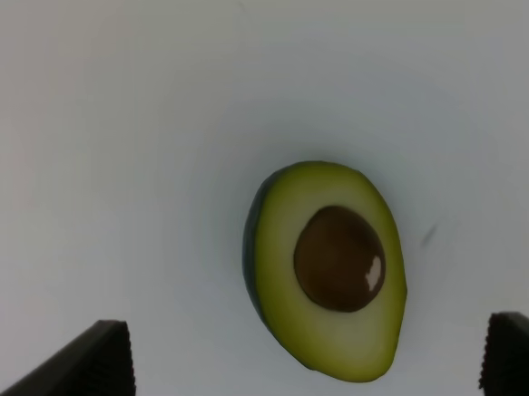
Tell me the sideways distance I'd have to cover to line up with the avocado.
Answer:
8 millimetres right
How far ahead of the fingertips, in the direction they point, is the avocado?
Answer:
about 68 millimetres
